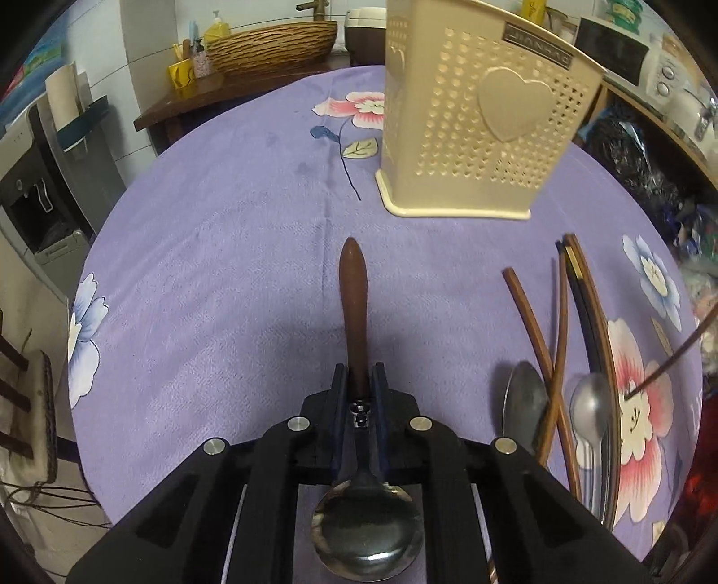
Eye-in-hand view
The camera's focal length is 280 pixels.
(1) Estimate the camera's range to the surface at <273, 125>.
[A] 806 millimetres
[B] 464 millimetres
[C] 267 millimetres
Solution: C
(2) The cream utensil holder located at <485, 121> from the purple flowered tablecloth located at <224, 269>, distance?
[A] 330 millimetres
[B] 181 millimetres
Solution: B
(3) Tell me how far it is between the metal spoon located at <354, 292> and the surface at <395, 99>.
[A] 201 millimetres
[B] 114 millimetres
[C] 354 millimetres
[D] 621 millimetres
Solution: B
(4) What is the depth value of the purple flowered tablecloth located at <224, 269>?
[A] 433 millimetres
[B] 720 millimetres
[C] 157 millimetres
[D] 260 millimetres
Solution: C
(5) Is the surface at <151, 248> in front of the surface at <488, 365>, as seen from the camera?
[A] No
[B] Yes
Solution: A
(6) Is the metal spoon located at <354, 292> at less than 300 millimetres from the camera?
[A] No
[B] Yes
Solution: B
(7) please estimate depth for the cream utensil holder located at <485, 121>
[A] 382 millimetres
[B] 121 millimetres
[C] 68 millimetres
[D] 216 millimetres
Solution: B
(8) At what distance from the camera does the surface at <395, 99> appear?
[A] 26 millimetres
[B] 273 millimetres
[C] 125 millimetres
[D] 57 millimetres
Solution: C
